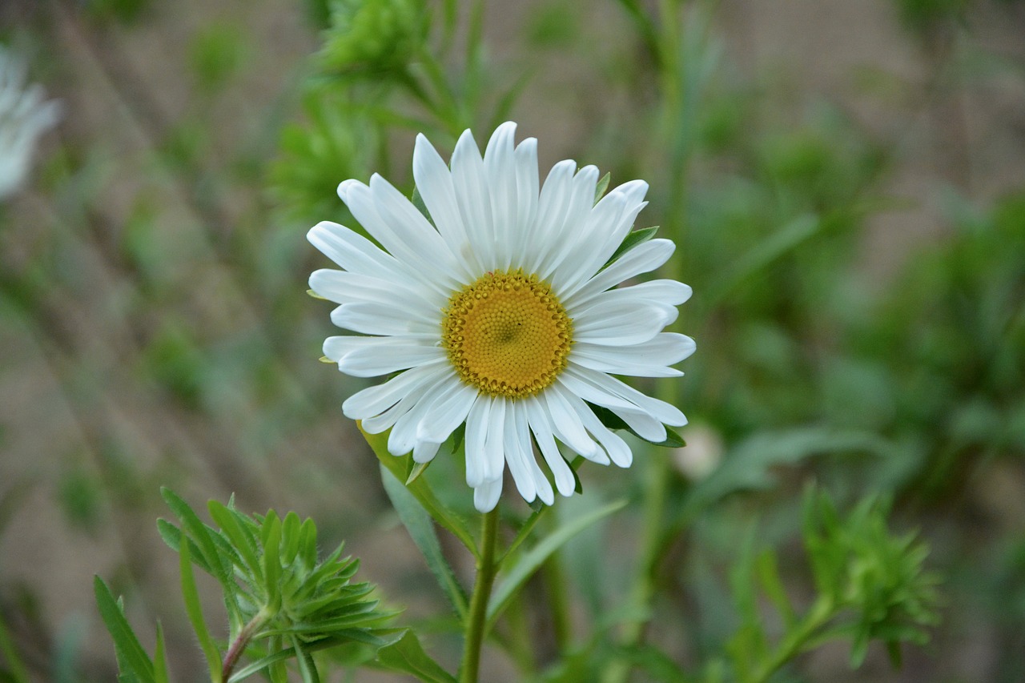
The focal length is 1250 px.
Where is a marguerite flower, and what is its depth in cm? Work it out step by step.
Location: (502, 314)
Edges: (339, 194), (665, 431)
Apparent size = √((665 - 339)² + (431 - 194)²) = 403 px
Real size ≈ 6.2 cm
Distance from the camera = focal length × real size / apparent size = 1250 × 6.2 / 403 = 19.2 cm
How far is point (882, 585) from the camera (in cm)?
24.2
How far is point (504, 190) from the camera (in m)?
0.189
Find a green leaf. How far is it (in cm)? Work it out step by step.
Location: (424, 540)
Edges: (383, 467), (465, 616)
Apparent size = √((465 - 383)² + (616 - 467)²) = 170 px
Real size ≈ 2.8 cm
Distance from the camera = focal length × real size / apparent size = 1250 × 2.8 / 170 = 20.6 cm
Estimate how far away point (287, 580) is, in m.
0.187
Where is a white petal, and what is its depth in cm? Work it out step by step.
Location: (502, 190)
Edges: (500, 125), (504, 269)
Apparent size = √((504 - 500)² + (269 - 125)²) = 144 px
Real size ≈ 2.2 cm
Distance from the camera = focal length × real size / apparent size = 1250 × 2.2 / 144 = 19.1 cm
